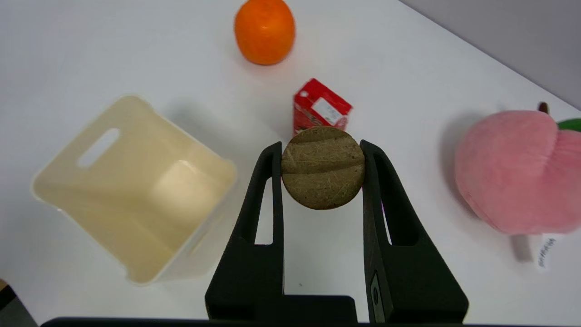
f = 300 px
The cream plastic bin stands 117 mm high.
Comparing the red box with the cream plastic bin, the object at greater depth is the cream plastic bin.
